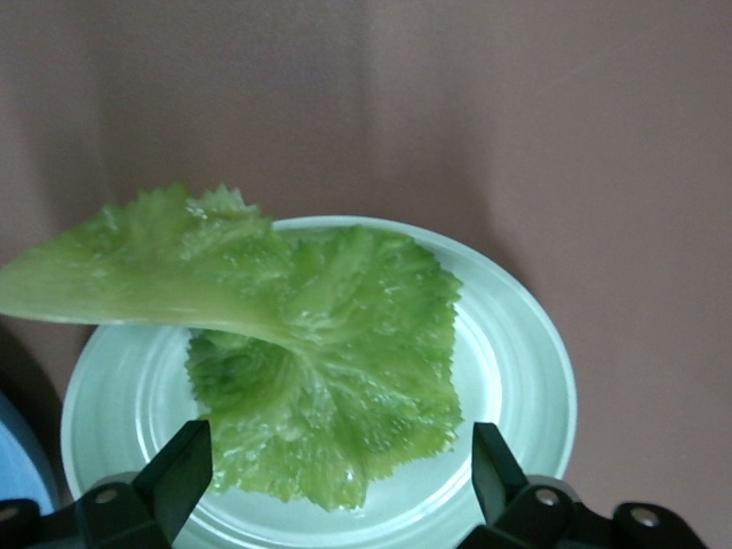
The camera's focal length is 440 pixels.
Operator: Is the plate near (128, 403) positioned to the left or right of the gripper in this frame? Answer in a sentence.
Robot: From the hand's current position, the plate near (128, 403) is to the left.
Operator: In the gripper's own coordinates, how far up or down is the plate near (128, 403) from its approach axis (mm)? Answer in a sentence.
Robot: In the end effector frame, the vertical misalignment between the approach axis and the plate near (128, 403) is 15 mm up.
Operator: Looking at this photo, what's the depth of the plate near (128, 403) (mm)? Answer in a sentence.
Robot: Along the camera's viewing axis, the plate near (128, 403) is 167 mm out.
